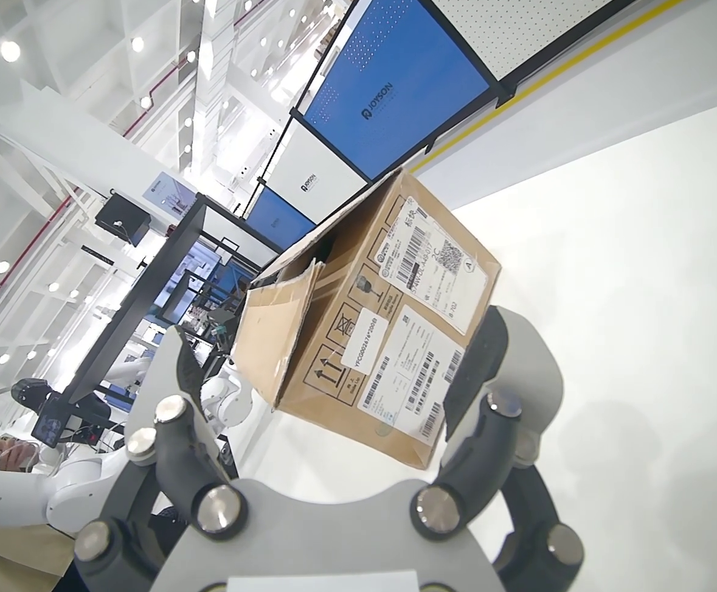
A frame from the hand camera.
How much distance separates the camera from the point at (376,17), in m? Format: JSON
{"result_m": 1.879}

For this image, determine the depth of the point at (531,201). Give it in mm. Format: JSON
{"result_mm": 350}

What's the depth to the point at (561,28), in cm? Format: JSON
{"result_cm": 160.7}

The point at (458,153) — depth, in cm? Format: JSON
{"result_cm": 220.6}

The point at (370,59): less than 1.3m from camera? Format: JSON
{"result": false}

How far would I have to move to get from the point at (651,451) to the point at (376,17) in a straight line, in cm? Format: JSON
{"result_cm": 259.7}

